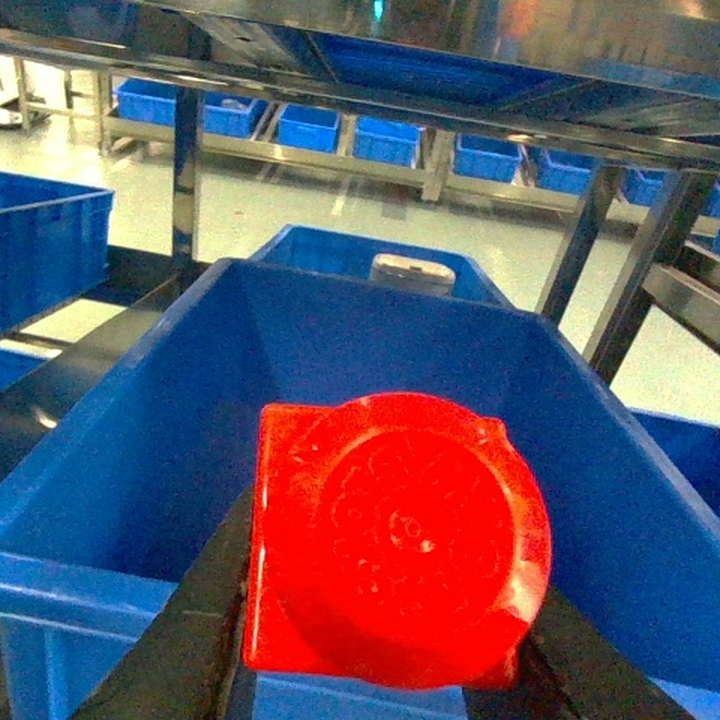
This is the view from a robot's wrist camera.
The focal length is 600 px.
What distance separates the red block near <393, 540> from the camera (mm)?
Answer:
Maybe 64 mm.
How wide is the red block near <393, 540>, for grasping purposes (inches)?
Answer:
I'd put it at 1.3 in.
